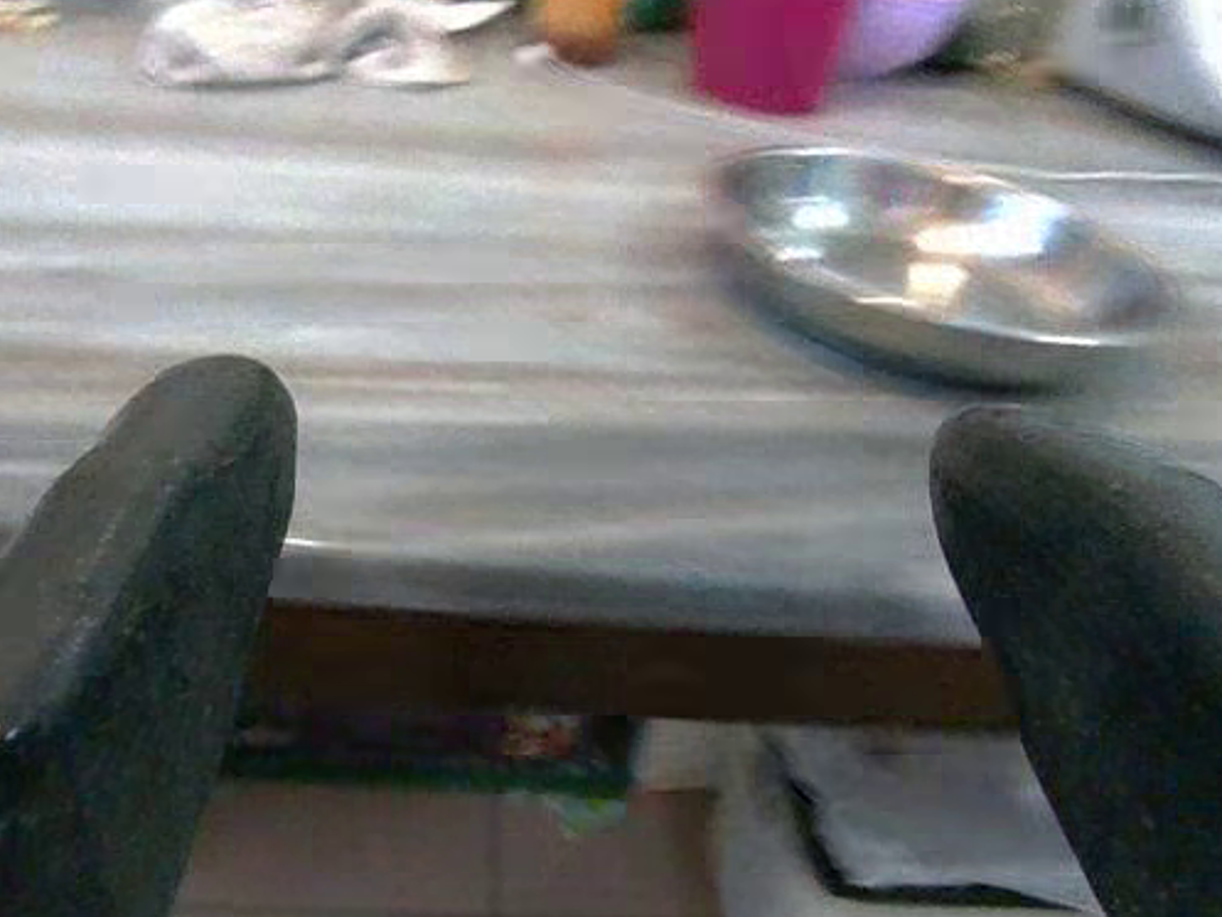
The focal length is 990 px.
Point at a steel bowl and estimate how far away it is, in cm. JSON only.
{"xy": [945, 274], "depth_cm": 34.3}
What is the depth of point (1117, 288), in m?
0.317
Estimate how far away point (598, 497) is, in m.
0.233
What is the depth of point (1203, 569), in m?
0.066
